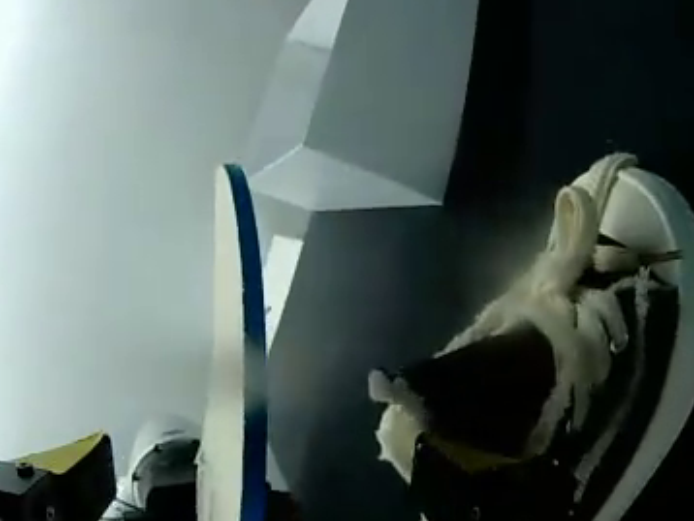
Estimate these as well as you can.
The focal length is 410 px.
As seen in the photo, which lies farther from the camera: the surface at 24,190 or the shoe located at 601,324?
the surface at 24,190
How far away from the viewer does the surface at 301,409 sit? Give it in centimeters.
52.8 cm
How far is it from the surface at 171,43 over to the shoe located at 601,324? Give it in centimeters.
157.9 cm
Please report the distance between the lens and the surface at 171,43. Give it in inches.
49.8 in
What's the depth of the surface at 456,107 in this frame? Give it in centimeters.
37.0 cm
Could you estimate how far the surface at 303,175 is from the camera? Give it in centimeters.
43.1 cm
